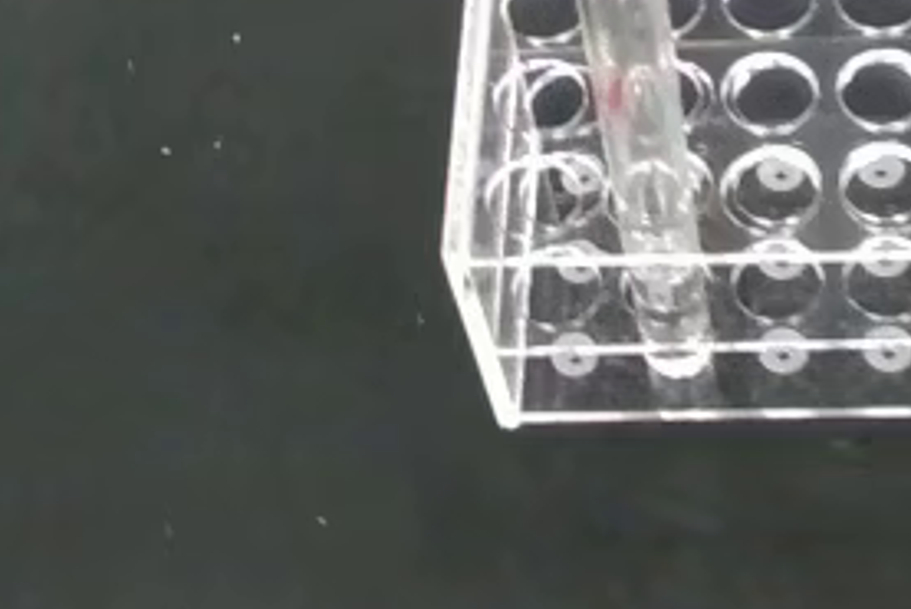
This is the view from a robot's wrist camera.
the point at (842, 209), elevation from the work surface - 4 cm.
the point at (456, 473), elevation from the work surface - 0 cm.
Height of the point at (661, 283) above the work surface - 5 cm.
